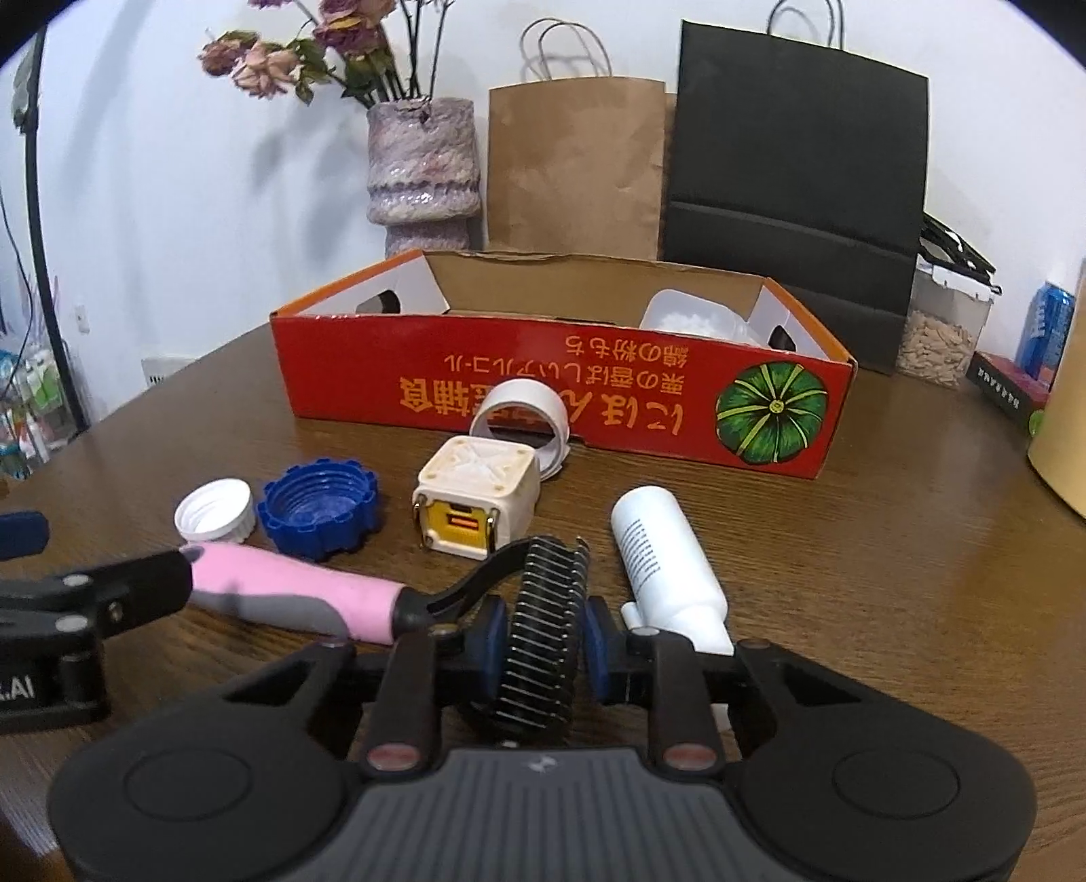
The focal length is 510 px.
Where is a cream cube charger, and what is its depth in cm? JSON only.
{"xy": [473, 501], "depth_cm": 18.5}
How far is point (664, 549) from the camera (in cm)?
16.9
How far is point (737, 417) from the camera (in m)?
0.24
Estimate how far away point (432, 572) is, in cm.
19.5
